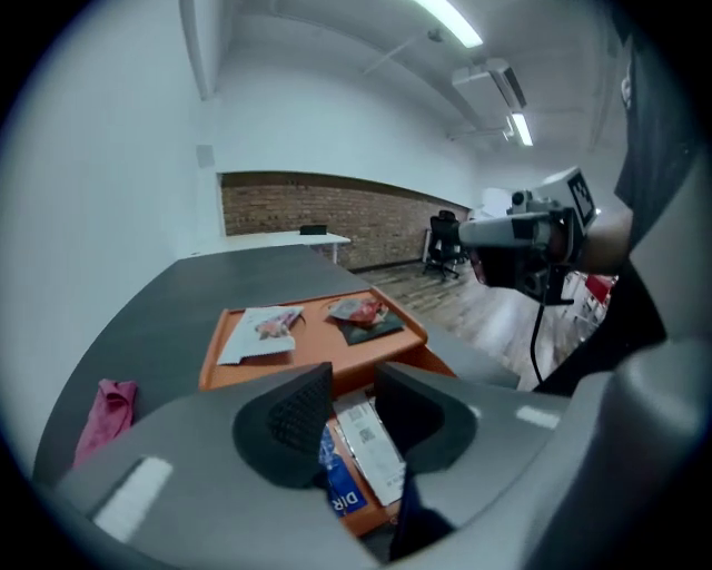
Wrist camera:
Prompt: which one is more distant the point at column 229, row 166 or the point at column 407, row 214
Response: the point at column 407, row 214

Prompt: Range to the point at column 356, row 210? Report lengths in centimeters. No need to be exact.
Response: 206 cm

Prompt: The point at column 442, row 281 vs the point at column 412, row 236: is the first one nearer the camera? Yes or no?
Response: yes

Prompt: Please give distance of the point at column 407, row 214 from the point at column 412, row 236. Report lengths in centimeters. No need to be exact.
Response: 40 cm

